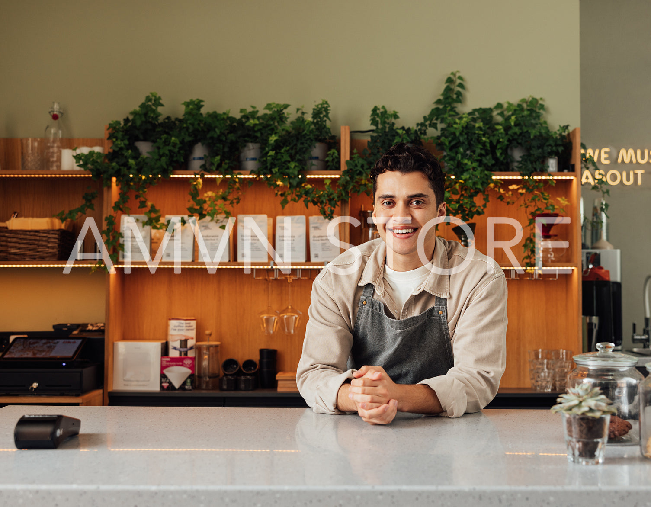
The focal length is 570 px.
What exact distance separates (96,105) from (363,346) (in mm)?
2623

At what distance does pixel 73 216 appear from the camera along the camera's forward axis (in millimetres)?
3148

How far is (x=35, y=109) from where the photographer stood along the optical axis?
11.5ft

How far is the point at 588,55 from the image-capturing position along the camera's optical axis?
4.21 meters

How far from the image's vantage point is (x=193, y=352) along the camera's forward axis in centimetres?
327

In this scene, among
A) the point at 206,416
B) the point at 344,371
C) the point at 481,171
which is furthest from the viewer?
the point at 481,171

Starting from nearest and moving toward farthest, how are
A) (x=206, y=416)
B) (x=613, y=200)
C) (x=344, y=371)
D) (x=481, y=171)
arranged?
1. (x=206, y=416)
2. (x=344, y=371)
3. (x=481, y=171)
4. (x=613, y=200)

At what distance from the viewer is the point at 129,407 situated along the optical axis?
1547 millimetres

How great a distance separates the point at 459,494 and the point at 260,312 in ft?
8.59

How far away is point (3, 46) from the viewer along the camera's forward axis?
3525mm

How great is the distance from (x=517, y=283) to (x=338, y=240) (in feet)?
3.67

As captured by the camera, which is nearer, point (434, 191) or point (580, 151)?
point (434, 191)

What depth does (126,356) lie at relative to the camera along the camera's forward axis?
3201 mm

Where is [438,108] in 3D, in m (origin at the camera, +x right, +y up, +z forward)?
(0.66, 0.85, 3.33)

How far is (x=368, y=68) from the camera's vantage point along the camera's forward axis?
3.48 meters

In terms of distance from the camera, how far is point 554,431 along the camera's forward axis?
1.25m

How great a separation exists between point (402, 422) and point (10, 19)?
357cm

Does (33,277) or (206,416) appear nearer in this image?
(206,416)

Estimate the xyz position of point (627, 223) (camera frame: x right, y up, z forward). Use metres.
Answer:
(2.18, 0.21, 4.11)

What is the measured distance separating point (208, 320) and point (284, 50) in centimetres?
171

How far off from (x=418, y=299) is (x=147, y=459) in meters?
0.94

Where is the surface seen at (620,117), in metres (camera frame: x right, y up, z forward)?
(2.15, 0.99, 4.15)

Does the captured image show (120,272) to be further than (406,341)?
Yes
